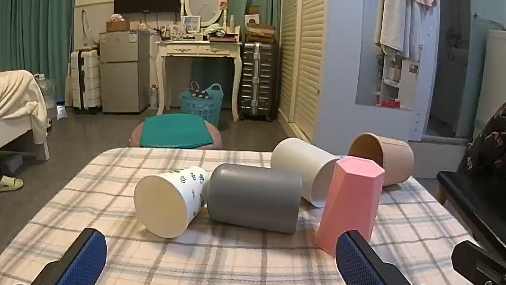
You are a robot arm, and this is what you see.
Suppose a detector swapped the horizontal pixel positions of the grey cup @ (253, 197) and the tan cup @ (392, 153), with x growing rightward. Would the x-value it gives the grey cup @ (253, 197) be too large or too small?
Too large
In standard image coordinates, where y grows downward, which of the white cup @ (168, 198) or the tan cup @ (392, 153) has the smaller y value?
The tan cup
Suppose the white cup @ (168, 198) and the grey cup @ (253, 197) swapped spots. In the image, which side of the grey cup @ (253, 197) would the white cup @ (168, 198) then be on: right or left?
Right
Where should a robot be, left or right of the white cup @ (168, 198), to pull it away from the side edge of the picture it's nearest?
Right
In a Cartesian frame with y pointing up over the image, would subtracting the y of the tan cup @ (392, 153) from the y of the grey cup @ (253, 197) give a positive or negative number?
Negative
